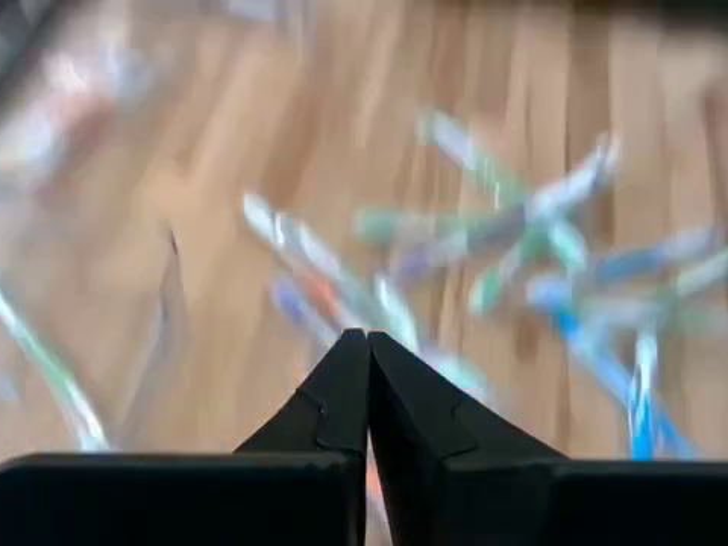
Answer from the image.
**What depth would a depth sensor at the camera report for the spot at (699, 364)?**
0.377 meters

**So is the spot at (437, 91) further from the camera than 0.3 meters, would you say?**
yes

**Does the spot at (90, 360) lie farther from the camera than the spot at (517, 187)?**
no

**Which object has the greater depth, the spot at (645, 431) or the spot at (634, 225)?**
the spot at (634, 225)

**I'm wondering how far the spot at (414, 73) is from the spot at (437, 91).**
0.030 meters

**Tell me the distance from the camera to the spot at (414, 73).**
0.479 meters

